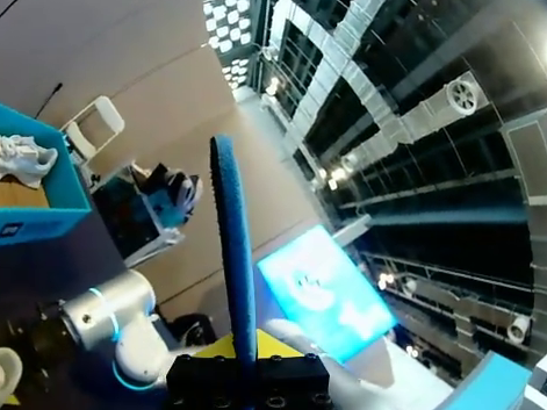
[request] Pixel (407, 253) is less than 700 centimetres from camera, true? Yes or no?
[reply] yes
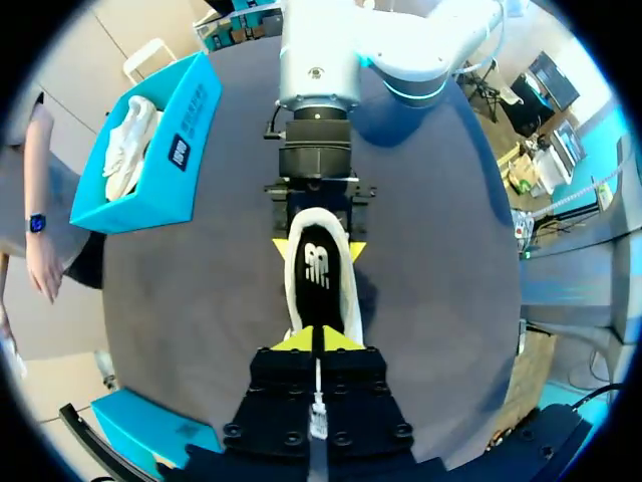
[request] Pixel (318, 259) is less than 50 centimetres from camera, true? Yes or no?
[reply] yes
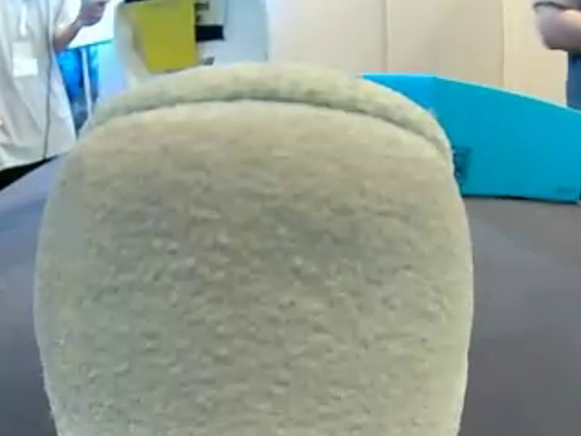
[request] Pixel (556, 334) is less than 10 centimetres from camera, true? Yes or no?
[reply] no
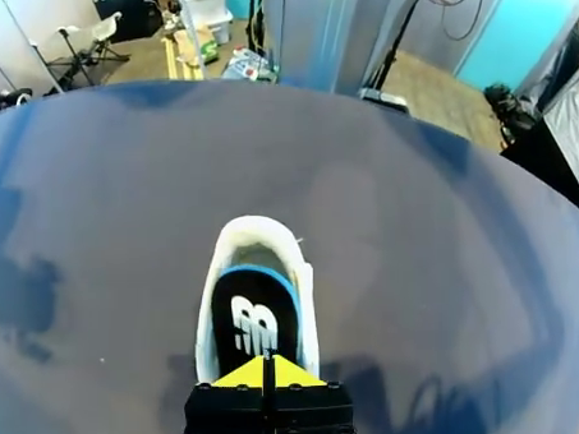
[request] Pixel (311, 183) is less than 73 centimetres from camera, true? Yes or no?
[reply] yes
